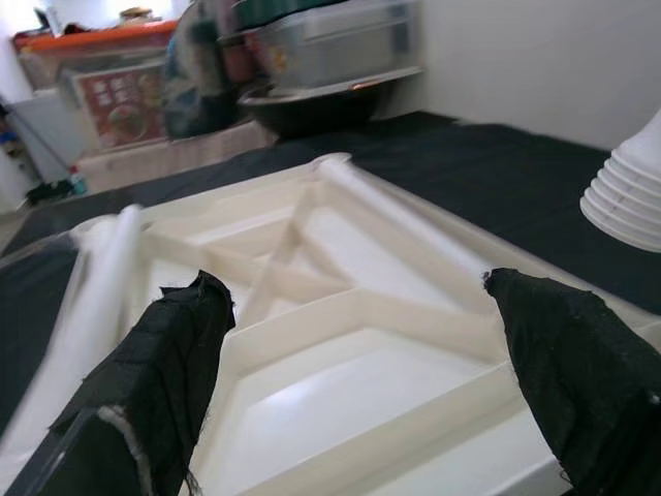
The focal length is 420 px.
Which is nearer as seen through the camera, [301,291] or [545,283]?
[545,283]

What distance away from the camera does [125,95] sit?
1.07m

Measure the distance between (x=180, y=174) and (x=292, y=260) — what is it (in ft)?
1.63

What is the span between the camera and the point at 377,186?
49.7 cm

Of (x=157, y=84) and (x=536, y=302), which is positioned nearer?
(x=536, y=302)

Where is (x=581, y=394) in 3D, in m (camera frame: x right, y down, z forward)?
(0.042, 0.025, 0.071)

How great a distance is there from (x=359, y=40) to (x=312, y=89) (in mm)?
134

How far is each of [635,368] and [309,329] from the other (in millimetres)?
265

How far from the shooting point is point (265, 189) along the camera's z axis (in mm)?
564

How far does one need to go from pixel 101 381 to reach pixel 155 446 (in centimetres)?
1.4

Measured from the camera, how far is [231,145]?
3.815ft

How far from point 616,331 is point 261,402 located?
239 mm

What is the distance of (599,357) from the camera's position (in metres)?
0.07

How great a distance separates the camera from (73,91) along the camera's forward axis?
41.09 inches

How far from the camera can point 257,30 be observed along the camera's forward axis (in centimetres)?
95.2

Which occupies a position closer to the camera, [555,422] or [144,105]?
[555,422]

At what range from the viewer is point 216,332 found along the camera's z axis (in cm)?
9.4

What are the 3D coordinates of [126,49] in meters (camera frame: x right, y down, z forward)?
(-0.509, -0.492, 1.033)

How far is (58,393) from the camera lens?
217 mm

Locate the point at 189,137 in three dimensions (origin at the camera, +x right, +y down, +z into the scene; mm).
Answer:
(-386, -298, 1129)

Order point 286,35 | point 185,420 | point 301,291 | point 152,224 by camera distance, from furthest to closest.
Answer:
point 286,35, point 152,224, point 301,291, point 185,420

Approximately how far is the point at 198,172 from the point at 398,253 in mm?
533

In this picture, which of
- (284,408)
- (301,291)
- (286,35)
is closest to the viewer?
(284,408)
